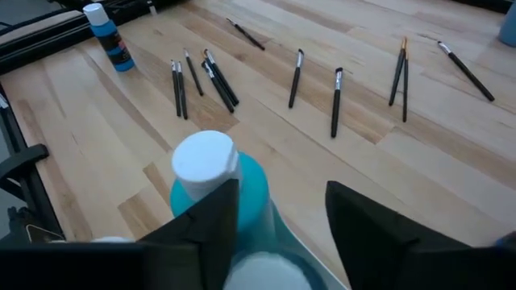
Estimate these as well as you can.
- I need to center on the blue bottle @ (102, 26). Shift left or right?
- left
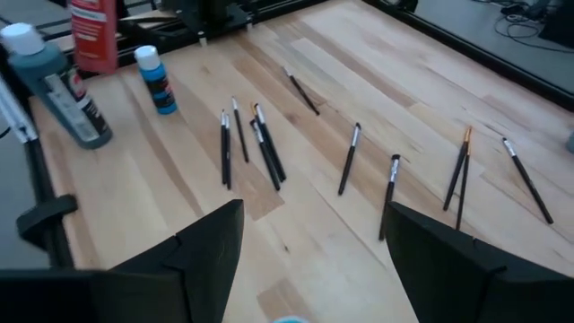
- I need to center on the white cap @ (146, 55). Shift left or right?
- left
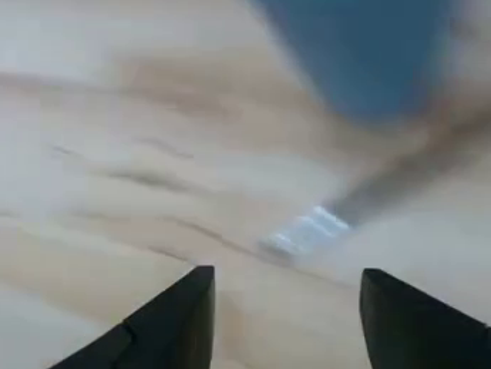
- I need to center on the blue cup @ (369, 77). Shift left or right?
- right
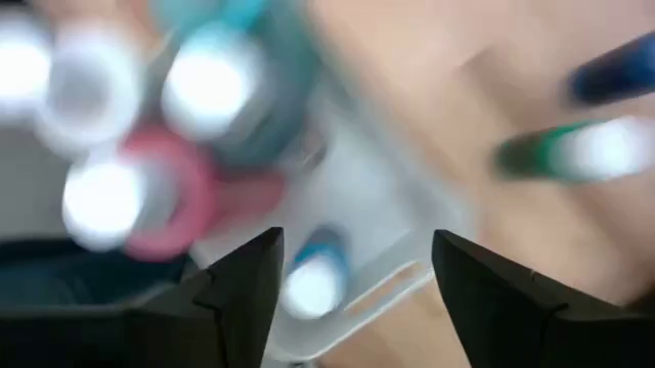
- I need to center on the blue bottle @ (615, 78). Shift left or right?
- right
